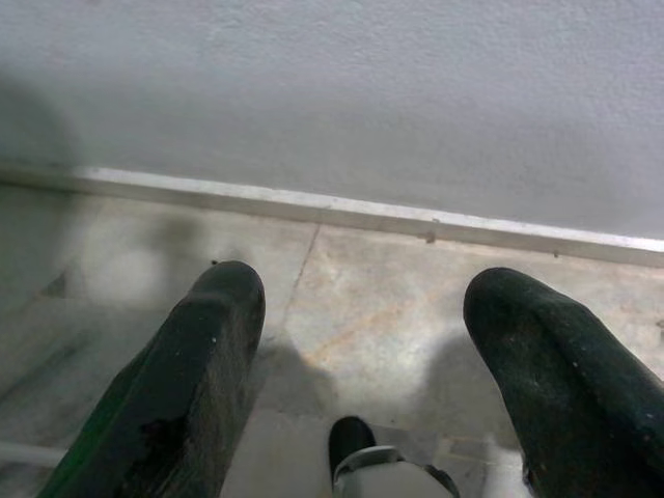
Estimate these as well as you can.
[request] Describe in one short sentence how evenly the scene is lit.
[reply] The lighting is uneven, with soft shadows on the floor and a darker area at the left.
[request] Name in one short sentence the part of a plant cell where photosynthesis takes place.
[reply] Photosynthesis takes place in the chloroplasts.
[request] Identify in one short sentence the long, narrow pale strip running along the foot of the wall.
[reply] It is a baseboard.
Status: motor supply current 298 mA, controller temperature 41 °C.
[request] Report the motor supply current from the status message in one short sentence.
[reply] The motor supply current is 298 mA.
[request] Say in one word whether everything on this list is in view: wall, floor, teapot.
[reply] No
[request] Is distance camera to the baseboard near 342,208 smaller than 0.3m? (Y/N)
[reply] N
